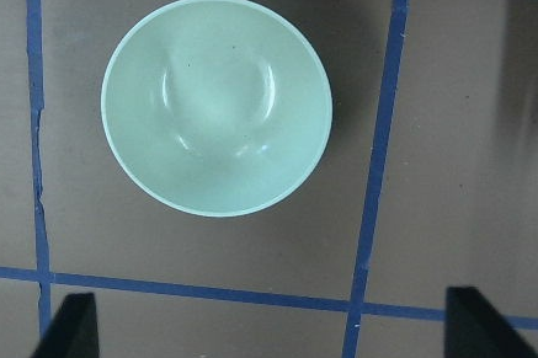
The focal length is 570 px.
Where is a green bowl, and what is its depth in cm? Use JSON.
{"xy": [218, 99], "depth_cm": 38.5}
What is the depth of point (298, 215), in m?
0.410
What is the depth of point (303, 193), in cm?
40.5
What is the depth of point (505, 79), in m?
0.368
